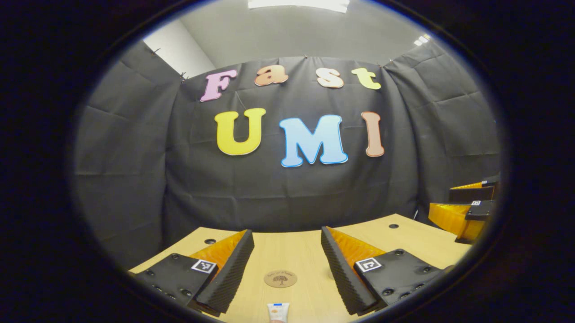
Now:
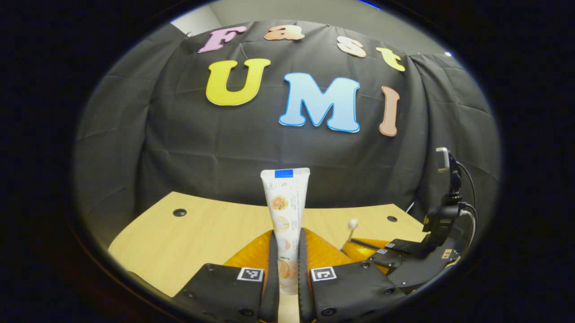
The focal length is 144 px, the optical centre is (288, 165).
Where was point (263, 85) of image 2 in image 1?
[263, 134]
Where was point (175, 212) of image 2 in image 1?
[206, 241]
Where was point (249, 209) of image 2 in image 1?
[267, 236]
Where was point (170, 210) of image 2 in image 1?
[201, 240]
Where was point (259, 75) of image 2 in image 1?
[259, 125]
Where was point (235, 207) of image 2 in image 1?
[256, 236]
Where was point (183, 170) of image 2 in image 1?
[206, 209]
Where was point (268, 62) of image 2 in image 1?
[264, 111]
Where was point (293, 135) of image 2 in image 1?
[295, 174]
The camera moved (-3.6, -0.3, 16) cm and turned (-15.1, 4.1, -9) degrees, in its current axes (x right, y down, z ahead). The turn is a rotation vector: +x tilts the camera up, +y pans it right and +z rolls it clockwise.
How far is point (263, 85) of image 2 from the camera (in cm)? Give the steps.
Match in image 1: (263, 134)
Lens distortion: too large to triangulate
Depth ≈ 60.7 cm
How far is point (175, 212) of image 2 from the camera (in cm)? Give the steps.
Match in image 1: (206, 241)
Lens distortion: too large to triangulate
Depth ≈ 41.4 cm
